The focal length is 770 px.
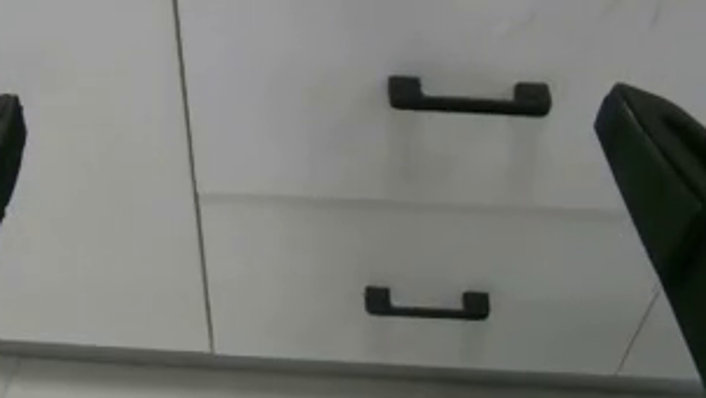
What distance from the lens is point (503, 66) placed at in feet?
1.598

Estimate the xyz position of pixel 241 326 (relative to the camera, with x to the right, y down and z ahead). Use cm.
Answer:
(-10.0, 11.1, 66.6)

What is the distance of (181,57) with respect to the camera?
0.476 m

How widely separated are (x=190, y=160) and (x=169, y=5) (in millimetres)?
124

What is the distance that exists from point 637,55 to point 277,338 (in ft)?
1.226

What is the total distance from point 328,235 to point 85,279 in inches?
8.31

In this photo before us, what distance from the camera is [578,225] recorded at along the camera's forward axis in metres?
0.586

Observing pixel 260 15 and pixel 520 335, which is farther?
pixel 520 335

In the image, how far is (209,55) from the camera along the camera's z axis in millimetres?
473

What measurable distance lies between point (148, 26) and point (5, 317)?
1.129 feet

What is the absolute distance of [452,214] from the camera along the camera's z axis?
0.574 meters

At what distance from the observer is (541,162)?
54.1 cm

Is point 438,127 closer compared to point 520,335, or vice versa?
point 438,127

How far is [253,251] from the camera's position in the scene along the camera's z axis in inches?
23.55

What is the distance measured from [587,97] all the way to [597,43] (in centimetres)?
4.0

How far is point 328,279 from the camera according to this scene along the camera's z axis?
0.624 meters

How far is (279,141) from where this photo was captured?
1.715 feet

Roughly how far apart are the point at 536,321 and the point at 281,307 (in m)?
0.214

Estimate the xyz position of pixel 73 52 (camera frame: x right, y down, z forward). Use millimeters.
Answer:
(-180, -94, 468)

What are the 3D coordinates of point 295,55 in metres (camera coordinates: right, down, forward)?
(-0.038, -0.091, 0.475)
